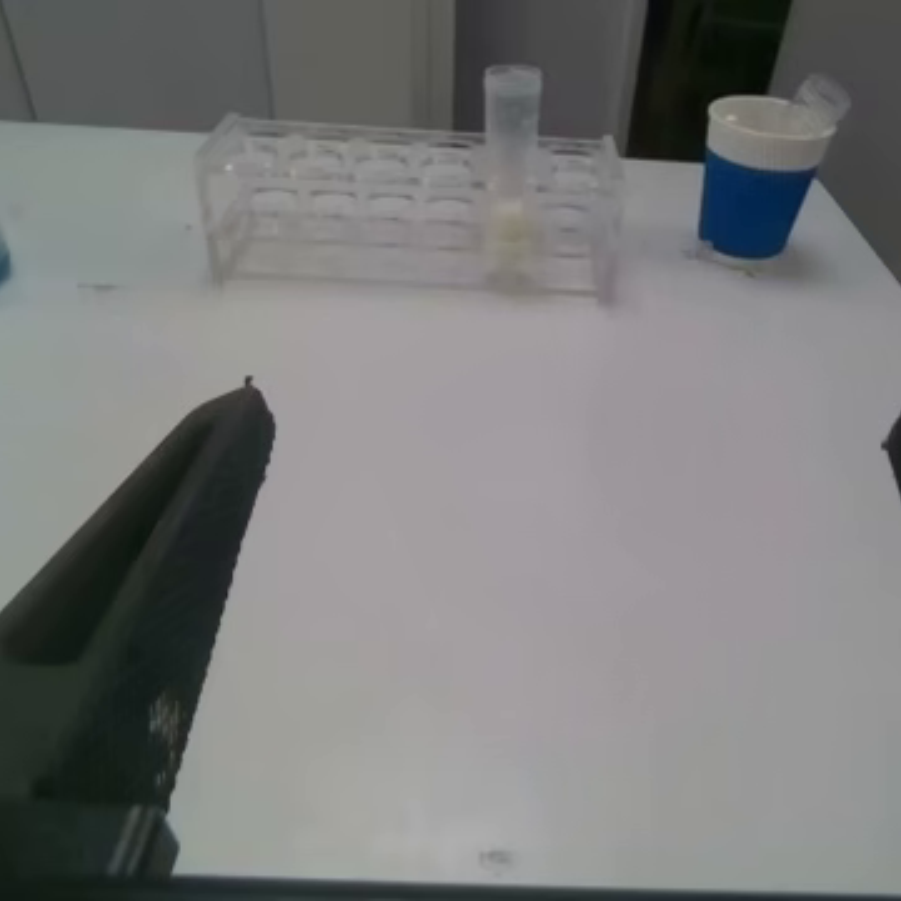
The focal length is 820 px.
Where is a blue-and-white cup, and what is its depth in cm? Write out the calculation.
Location: (772, 133)
Edge pixels: (759, 258), (773, 98)
Size in pixels = sqrt((773 - 759)^2 + (258 - 98)^2) = 161 px
Real size: about 10.0 cm
Depth = focal length * real size / size in pixels = 820 * 10.0 / 161 = 50.9 cm
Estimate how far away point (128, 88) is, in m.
1.324
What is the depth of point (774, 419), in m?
0.411
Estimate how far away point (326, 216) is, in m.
0.468
